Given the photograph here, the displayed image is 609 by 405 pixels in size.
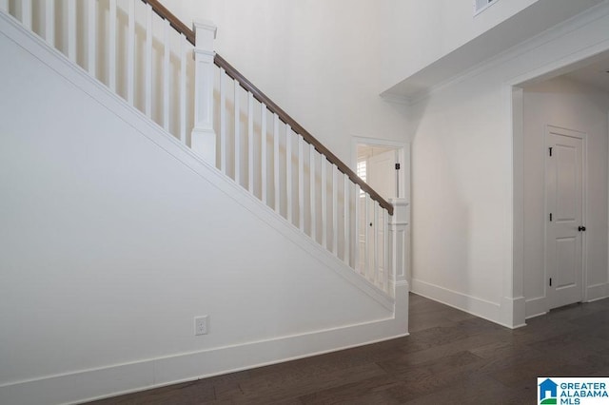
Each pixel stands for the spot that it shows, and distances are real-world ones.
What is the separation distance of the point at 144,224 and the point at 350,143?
8.54 ft

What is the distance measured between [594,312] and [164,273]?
4.52 meters

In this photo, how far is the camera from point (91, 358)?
1.68 meters

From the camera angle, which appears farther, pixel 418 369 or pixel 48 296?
pixel 418 369

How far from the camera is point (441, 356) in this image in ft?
7.07

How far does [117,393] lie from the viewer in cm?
170

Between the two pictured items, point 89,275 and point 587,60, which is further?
point 587,60

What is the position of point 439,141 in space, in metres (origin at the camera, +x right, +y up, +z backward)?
(1.77, 0.81, -3.47)

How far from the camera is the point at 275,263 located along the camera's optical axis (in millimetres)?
2064

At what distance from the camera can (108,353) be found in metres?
1.71

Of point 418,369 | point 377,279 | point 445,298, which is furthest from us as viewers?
point 445,298

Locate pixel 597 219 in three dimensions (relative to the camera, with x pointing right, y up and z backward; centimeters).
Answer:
(381, -22, -344)

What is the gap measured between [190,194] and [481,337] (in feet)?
9.40

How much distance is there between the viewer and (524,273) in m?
2.85

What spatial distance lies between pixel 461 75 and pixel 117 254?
387 centimetres

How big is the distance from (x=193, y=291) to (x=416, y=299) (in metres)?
2.92

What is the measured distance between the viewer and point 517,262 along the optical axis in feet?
8.93

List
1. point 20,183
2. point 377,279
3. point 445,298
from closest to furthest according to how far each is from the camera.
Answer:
1. point 20,183
2. point 377,279
3. point 445,298

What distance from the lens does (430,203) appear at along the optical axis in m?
3.61

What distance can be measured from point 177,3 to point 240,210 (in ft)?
7.93

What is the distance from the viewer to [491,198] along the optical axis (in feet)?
9.45

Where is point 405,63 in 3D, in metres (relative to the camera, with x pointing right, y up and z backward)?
(1.25, 1.71, -3.25)
